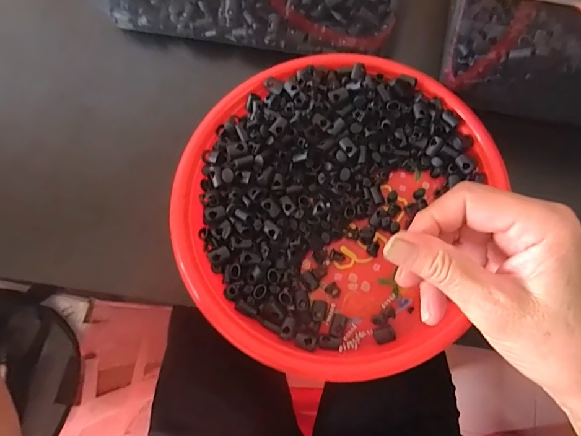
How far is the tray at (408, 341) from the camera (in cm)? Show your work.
Edges: (170, 189), (510, 187)
Real size ≈ 25.4 cm
Size in pixels = √((510 - 170)² + (189 - 187)²) = 340 px
Focal length ≈ 400 px
Depth = focal length · real size / size in pixels = 400 · 25.4 / 340 = 29.9 cm
